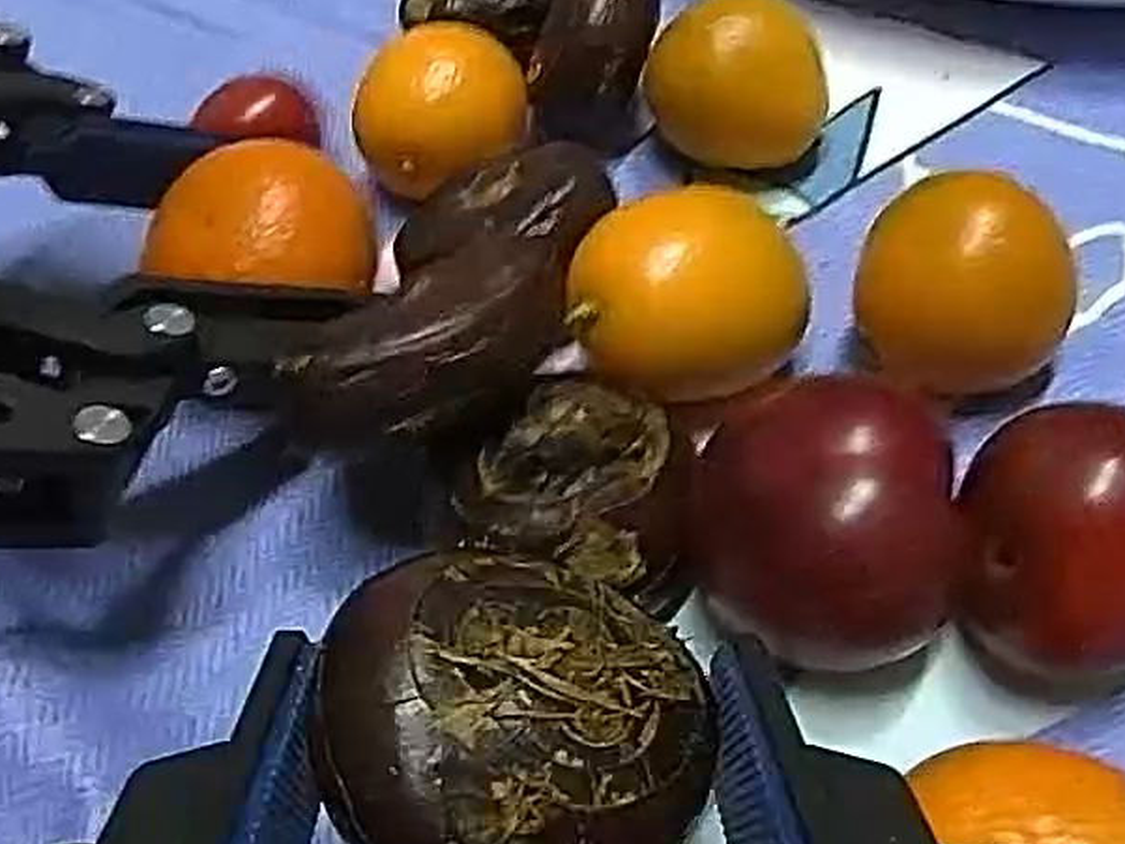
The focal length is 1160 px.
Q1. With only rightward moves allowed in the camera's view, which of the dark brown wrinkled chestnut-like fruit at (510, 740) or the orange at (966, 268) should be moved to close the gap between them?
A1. The dark brown wrinkled chestnut-like fruit.

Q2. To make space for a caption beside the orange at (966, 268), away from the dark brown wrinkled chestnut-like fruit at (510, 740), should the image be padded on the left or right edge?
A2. Right.

